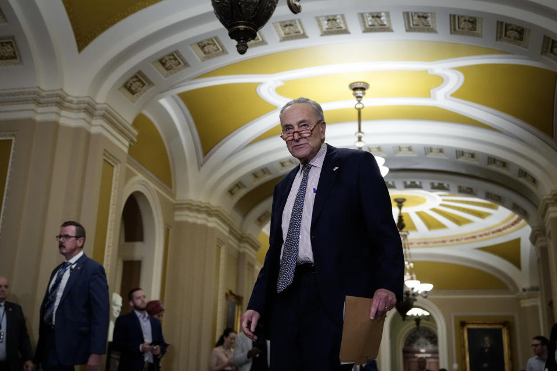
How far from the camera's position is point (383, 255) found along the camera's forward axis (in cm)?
219

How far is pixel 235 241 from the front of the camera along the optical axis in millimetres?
12727

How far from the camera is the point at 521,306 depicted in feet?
61.6

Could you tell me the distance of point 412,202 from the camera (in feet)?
54.8

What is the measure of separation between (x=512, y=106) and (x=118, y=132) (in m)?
5.57

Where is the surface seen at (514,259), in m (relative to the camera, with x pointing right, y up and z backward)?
(6.88, -2.17, -18.06)

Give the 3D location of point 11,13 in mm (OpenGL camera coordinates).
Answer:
(-2585, 1670, -5992)

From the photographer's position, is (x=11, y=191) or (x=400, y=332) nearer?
(x=11, y=191)

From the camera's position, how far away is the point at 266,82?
855cm

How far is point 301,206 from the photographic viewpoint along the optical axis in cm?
244

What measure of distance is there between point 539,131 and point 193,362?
21.0 feet

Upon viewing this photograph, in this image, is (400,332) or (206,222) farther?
(400,332)

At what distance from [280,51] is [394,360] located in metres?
19.0

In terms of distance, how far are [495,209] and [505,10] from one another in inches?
432

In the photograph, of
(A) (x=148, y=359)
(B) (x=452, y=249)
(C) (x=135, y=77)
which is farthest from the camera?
(B) (x=452, y=249)

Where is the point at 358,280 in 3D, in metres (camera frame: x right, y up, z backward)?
(0.29, -0.34, -2.22)

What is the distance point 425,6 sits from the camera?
21.0 feet

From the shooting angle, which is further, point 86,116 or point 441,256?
point 441,256

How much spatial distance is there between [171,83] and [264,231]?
415 inches

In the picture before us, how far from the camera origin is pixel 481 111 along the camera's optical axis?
9297mm

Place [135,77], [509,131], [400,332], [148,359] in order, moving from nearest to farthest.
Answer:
[148,359] → [135,77] → [509,131] → [400,332]

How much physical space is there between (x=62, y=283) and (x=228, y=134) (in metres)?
6.08

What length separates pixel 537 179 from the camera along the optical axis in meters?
9.93
